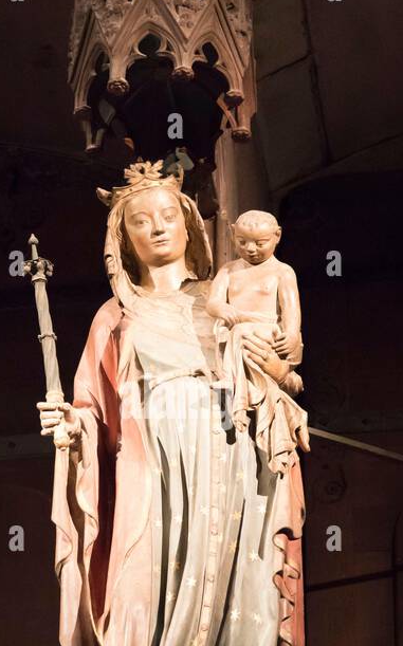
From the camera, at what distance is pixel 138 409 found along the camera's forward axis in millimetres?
6643

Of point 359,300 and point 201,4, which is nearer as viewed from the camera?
point 201,4

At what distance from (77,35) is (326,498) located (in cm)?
216

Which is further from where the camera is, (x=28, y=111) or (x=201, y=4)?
(x=28, y=111)

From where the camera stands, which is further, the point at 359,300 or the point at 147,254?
the point at 359,300

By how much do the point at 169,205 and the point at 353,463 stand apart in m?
1.85

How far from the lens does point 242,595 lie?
20.5 ft

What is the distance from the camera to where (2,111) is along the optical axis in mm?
8948

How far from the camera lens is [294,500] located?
6.54 m

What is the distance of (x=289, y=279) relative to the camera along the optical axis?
6918 mm

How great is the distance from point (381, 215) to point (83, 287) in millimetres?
1266

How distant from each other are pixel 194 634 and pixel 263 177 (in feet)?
9.35

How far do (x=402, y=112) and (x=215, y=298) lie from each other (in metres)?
2.16

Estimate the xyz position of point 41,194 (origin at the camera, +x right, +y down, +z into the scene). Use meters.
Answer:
(-0.68, -0.54, 9.26)

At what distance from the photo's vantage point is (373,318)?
8.86 metres

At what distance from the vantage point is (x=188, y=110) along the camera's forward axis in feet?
24.5

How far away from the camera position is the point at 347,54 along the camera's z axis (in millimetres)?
8410

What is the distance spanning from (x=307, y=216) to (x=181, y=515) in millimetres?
2864

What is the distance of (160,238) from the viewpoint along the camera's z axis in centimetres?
704

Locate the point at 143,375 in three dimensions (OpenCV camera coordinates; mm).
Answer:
(-180, 163, 6743)

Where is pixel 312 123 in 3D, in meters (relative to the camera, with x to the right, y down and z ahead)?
(0.44, -0.79, 8.65)
